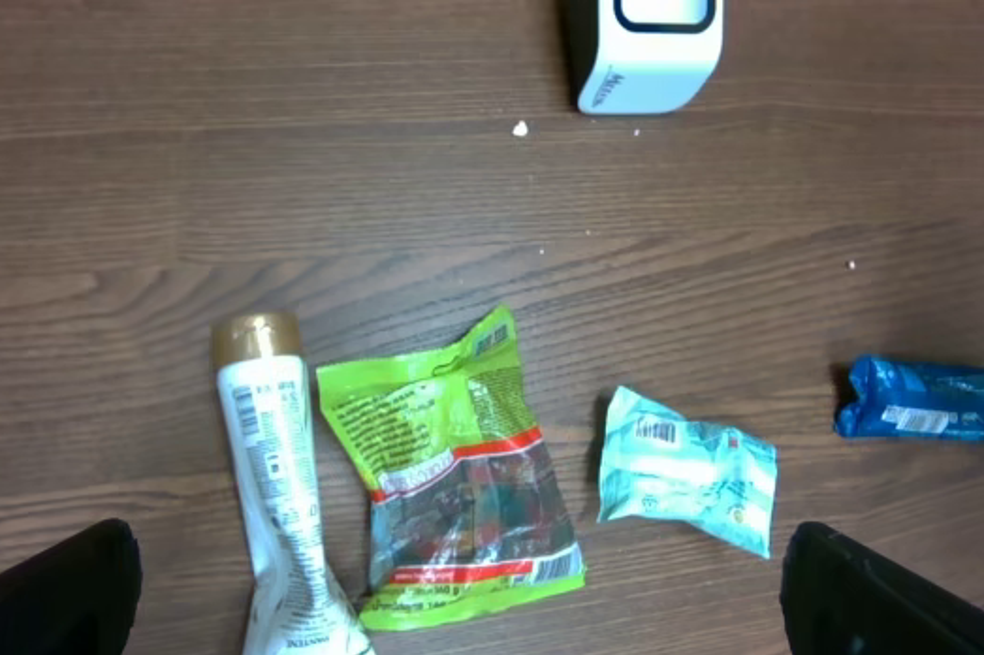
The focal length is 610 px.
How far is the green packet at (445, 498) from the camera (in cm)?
35.1
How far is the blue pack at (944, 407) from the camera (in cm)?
43.8
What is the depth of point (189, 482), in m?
0.348
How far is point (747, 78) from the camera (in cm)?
47.5
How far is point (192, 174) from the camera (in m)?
0.379
